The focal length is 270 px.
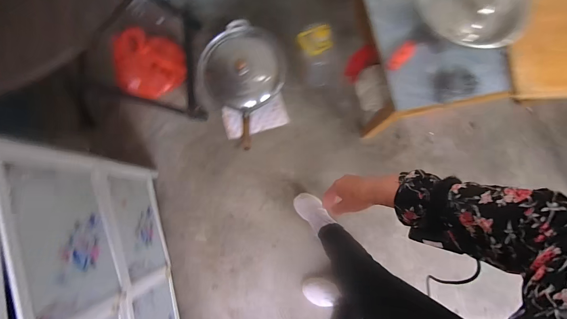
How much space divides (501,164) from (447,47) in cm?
69.4

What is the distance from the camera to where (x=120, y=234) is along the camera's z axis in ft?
2.52

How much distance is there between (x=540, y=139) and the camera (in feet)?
3.67

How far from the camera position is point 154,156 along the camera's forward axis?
1.15m

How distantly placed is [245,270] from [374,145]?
73.3cm

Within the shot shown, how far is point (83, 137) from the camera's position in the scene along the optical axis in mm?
1064

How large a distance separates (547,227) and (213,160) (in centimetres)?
106.0

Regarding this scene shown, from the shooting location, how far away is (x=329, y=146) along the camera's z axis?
114.7cm

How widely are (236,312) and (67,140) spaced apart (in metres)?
0.92

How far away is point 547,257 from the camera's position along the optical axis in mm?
213

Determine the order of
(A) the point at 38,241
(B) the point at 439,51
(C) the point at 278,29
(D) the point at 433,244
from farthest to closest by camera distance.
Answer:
(C) the point at 278,29 → (B) the point at 439,51 → (A) the point at 38,241 → (D) the point at 433,244

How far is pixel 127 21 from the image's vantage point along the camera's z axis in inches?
44.41

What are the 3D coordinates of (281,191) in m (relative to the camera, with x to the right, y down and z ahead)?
(-0.009, 0.133, 1.136)

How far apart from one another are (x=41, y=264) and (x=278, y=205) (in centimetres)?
75.4

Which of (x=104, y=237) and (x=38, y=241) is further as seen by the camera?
(x=104, y=237)

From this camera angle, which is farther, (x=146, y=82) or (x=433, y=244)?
(x=146, y=82)

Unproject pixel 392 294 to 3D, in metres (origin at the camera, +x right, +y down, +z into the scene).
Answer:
(0.279, 0.347, 0.695)

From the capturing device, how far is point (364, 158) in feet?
3.73

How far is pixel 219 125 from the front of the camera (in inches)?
45.68

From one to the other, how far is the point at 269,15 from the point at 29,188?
4.155 feet

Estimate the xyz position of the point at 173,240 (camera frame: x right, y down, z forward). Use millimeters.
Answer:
(-457, 334, 1121)

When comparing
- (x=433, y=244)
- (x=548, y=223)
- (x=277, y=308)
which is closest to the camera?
(x=548, y=223)

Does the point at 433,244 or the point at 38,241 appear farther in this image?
the point at 38,241
